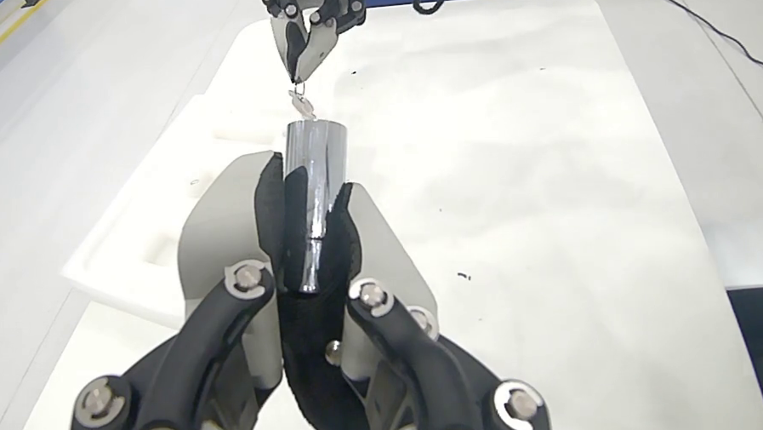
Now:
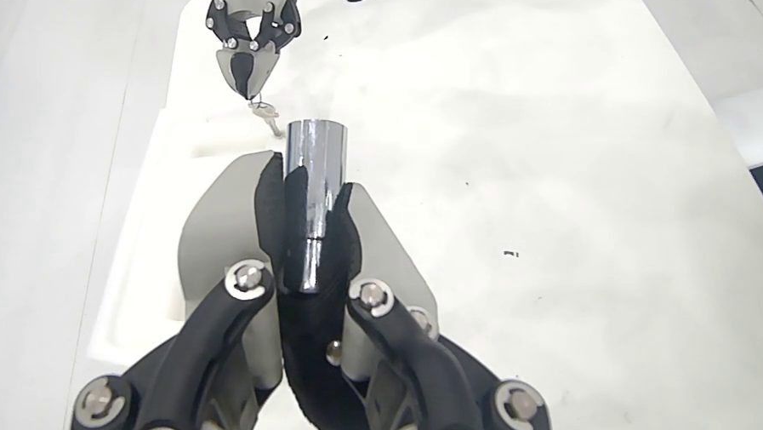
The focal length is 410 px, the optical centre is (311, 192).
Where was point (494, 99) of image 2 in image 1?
[485, 146]
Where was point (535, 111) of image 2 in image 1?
[519, 163]
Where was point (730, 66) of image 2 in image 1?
[752, 207]
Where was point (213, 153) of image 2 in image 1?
[227, 138]
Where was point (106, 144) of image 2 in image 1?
[145, 145]
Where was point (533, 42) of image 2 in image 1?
[533, 108]
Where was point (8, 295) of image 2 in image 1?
[10, 255]
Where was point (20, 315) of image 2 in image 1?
[14, 277]
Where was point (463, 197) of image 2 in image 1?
[434, 220]
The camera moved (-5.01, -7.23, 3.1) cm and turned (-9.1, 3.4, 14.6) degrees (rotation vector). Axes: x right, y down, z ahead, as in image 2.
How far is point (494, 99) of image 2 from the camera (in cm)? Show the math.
Match in image 1: (485, 146)
Lens distortion: small
Corrected for the turn = (485, 146) rotated by (9.1, -3.4, -14.6) degrees = (438, 40)
Disparity in y = 40 - 99 = -59 px
Pixels from centre = 40 - 192 = -152 px
Depth = (focal length * move down - pixels from centre * move ahead) / disparity = (410 * (-7.23) - (-152) * 3.1) / (-59) = (-2964.3 - (-471.2)) / (-59) = -2493.1 / (-59) = 42.3 cm
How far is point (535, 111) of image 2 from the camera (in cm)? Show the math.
Match in image 1: (519, 163)
Lens distortion: small
Corrected for the turn = (519, 163) rotated by (9.1, -3.4, -14.6) degrees = (474, 49)
Disparity in y = 49 - 111 = -62 px
Pixels from centre = 49 - 192 = -143 px
Depth = (focal length * move down - pixels from centre * move ahead) / disparity = (410 * (-7.23) - (-143) * 3.1) / (-62) = (-2964.3 - (-443.3)) / (-62) = -2521 / (-62) = 40.7 cm
